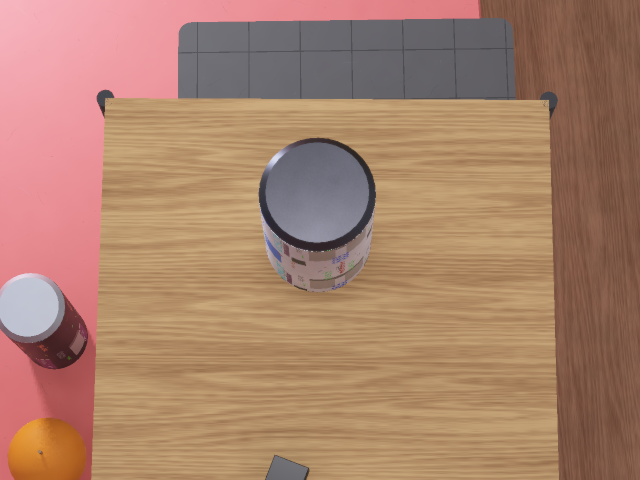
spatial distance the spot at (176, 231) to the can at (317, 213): 153 mm.
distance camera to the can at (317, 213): 947 mm.
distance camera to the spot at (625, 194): 2273 mm.
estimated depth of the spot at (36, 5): 1462 mm.
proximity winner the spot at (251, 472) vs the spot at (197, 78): The spot at (251, 472).
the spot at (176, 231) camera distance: 1071 mm.
